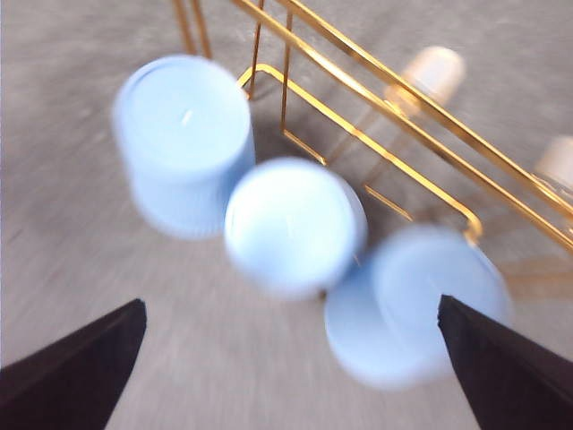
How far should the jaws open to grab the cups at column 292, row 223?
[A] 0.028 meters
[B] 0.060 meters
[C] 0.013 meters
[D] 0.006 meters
B
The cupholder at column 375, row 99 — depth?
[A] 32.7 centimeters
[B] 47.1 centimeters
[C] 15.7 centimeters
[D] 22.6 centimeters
C
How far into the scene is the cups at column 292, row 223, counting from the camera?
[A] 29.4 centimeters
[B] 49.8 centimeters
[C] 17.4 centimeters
C
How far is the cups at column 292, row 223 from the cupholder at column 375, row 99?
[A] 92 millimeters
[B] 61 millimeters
B
